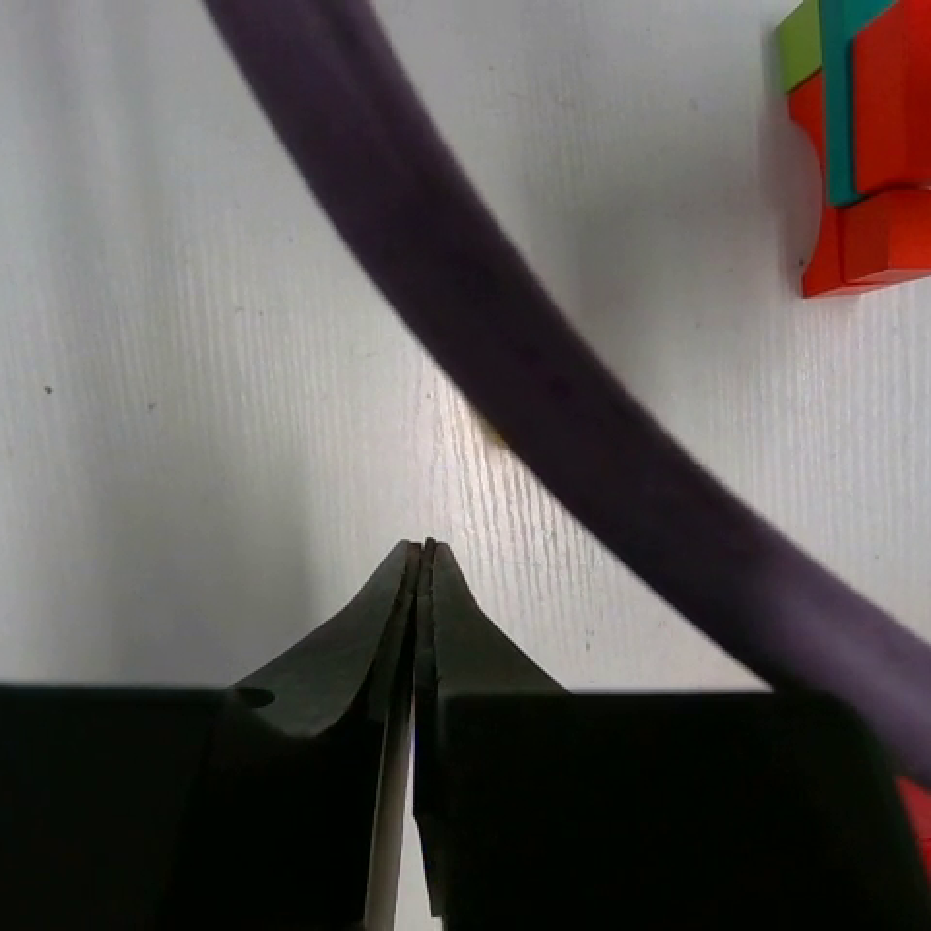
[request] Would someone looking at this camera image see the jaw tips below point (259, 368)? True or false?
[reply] True.
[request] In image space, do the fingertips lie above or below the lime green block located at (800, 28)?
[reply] In the image, the fingertips are below the lime green block located at (800, 28).
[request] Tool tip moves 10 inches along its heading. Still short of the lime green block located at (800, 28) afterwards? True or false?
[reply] False.
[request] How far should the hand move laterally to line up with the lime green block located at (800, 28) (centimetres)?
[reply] 12.7 centimetres right, roughly.
